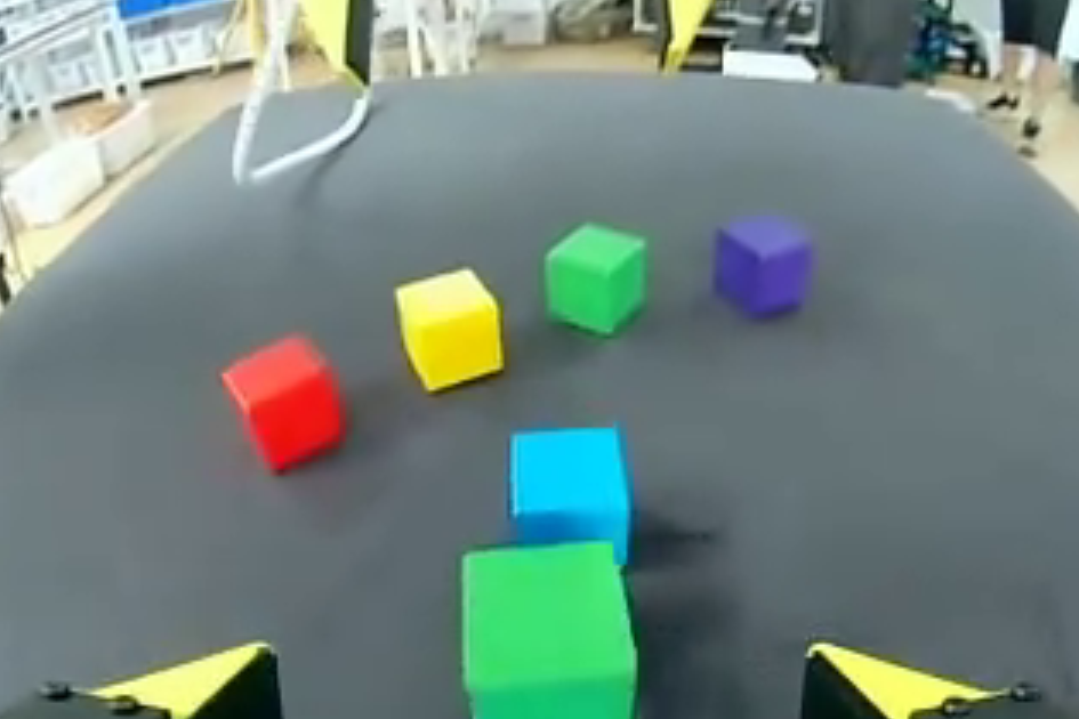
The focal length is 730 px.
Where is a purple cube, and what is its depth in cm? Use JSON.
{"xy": [762, 258], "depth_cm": 28.2}
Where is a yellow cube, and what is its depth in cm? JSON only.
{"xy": [450, 309], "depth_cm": 25.7}
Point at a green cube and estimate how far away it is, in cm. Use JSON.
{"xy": [549, 648], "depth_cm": 12.2}
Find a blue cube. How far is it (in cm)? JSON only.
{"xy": [563, 477], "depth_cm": 19.3}
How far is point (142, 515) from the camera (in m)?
0.22
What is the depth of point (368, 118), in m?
0.52
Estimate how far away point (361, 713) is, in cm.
17.0
